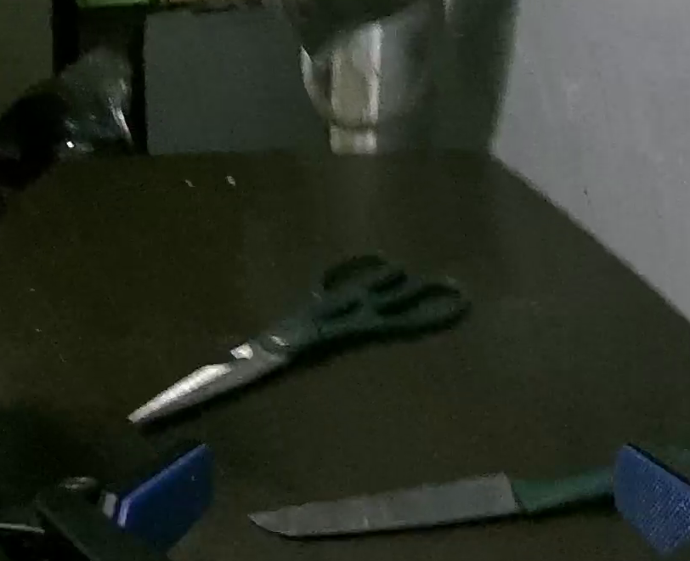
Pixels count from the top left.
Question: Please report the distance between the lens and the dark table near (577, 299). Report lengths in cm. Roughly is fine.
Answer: 35

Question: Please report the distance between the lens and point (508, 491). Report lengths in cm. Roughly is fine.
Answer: 21

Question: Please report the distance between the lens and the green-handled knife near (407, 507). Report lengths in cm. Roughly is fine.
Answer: 21

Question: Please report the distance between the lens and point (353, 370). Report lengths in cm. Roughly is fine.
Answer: 29

